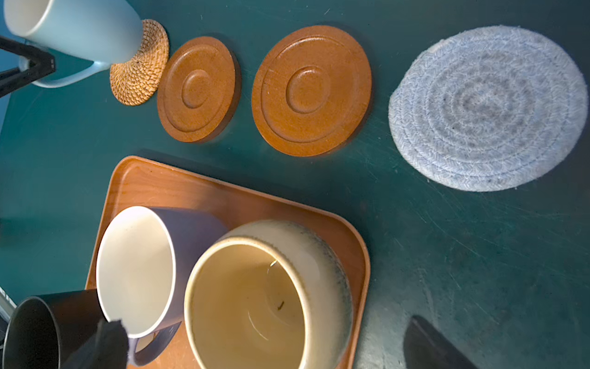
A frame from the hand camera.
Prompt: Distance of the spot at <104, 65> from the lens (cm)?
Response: Its depth is about 32.8 centimeters.

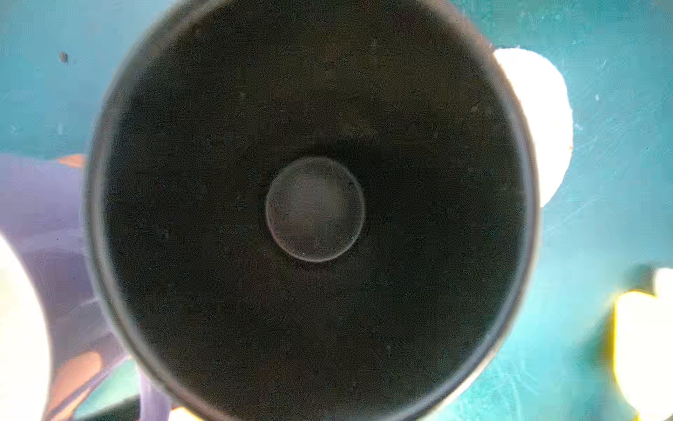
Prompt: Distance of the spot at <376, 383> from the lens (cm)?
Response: Its depth is about 6.2 centimeters.

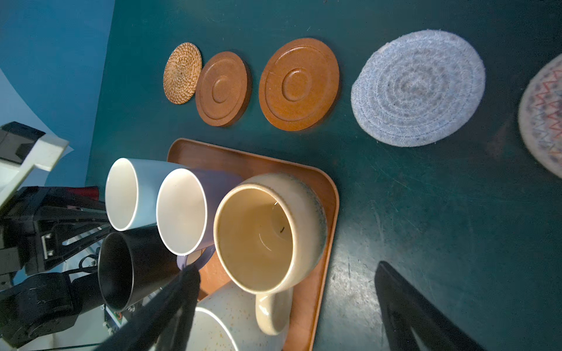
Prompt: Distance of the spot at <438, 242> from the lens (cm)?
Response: Its depth is about 18.1 centimeters.

